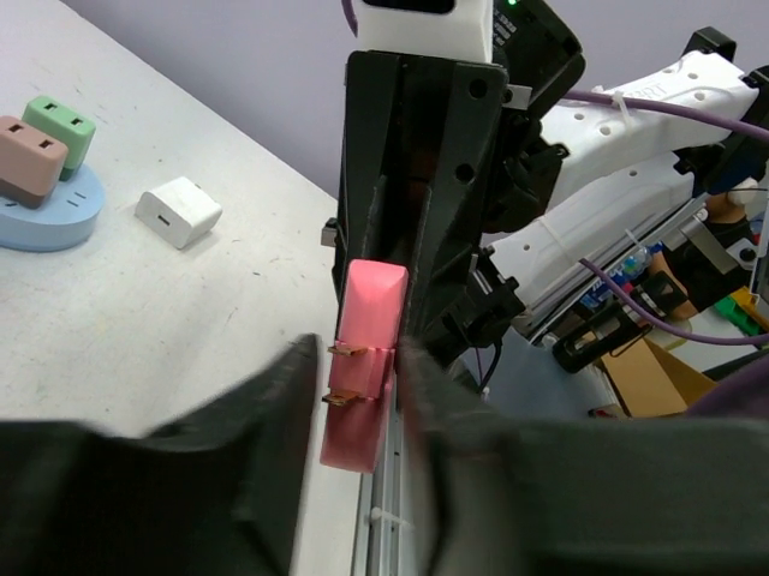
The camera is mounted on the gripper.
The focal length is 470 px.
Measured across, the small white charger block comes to 5.8 cm.
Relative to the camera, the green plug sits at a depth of 32.9 cm.
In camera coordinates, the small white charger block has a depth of 42.0 cm.
